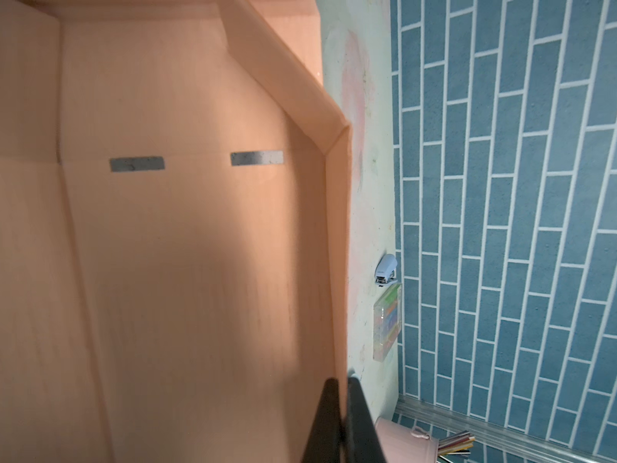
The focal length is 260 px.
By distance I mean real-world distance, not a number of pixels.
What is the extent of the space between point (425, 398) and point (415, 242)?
1.411ft

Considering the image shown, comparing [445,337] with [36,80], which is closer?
[36,80]

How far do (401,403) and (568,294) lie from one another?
19.32 inches

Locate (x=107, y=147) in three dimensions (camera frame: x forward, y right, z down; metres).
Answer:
(0.119, -0.081, -0.032)

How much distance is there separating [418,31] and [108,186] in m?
0.551

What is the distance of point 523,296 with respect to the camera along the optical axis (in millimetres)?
478

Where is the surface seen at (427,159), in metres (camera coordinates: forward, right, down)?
(0.511, 0.245, -0.136)

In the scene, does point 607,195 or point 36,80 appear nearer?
point 36,80

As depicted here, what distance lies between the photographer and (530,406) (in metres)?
0.527

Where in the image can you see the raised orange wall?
(163, 240)

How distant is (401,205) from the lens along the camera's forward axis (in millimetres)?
566

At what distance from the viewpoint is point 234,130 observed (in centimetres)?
12.7

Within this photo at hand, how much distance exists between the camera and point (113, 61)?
0.375 feet

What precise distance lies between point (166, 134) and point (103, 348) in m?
0.092

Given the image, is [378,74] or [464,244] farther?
[464,244]

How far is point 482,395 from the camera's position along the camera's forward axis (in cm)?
58.3

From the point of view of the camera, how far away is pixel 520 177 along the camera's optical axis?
17.05 inches

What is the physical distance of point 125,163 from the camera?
0.121 meters
